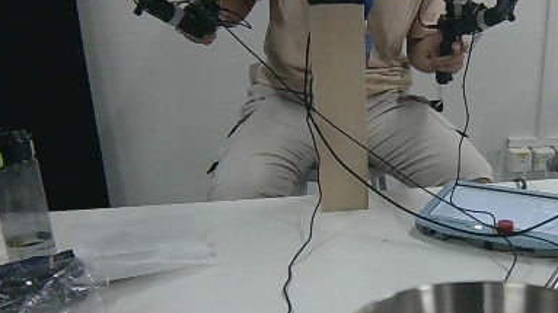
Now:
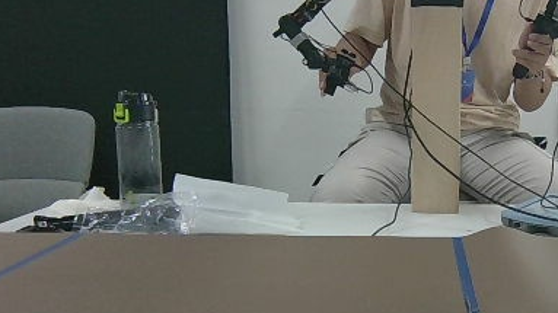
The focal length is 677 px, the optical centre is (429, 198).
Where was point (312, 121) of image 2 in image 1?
[180, 54]
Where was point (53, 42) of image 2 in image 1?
out of view
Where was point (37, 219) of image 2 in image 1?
out of view
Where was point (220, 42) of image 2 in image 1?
out of view
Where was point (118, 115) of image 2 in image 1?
out of view
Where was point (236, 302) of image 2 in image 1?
out of view
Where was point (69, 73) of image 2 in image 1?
out of view
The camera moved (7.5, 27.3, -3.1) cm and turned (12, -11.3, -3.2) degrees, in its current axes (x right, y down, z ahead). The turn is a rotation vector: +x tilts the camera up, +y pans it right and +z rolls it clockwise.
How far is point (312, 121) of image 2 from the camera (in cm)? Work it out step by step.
In image 1: (180, 54)
Lens distortion: small
Corrected for the turn = (180, 54) rotated by (-12, 11.3, 3.2) degrees = (331, 193)
Disparity in y = 193 − 121 = 72 px
Pixels from centre = 193 − 198 = -5 px
Depth = (focal length × move down − pixels from centre × move ahead) / disparity = (677 × 27.3 − (-5) × (-3.1)) / 72 = (18482.1 − 15.5) / 72 = 18466.6 / 72 = 256.5 cm
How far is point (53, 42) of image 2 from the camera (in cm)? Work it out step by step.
In image 1: out of view, so can't triangulate
Depth by eye ≈ 236.6 cm
